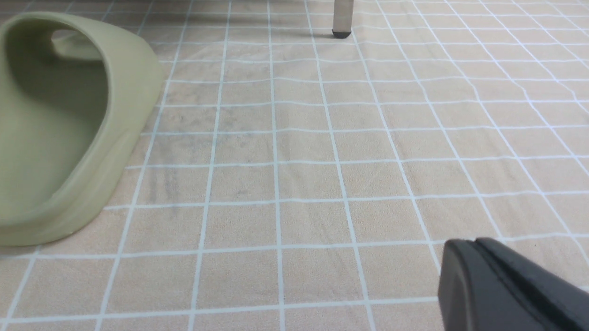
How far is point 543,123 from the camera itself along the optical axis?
372 mm

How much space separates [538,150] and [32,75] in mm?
414

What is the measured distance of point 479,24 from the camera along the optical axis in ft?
1.72

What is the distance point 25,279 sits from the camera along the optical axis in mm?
246

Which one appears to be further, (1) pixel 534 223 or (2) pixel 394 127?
(2) pixel 394 127

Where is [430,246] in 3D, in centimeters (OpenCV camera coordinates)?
(8.7, 5.2, 27.1)

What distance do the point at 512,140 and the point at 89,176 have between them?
322mm

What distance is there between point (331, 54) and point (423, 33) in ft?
0.41

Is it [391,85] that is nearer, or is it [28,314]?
[28,314]

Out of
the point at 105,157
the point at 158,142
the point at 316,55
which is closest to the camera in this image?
the point at 105,157

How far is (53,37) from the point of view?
0.42 m

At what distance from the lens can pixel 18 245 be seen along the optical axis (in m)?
0.26

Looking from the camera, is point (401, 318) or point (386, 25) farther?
point (386, 25)

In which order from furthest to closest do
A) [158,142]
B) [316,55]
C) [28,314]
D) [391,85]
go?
[316,55] > [391,85] > [158,142] > [28,314]

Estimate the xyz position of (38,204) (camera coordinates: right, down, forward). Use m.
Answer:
(-0.157, 0.024, 0.265)

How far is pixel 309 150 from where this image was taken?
33.7cm

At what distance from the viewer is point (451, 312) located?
85 millimetres

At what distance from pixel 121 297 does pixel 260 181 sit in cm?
11.8

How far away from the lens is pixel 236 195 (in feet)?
0.98

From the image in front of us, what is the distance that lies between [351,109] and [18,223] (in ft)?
0.86

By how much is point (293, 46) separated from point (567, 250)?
0.32m

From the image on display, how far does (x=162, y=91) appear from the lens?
0.39 metres

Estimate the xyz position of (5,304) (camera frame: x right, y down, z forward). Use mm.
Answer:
(-158, 76, 234)
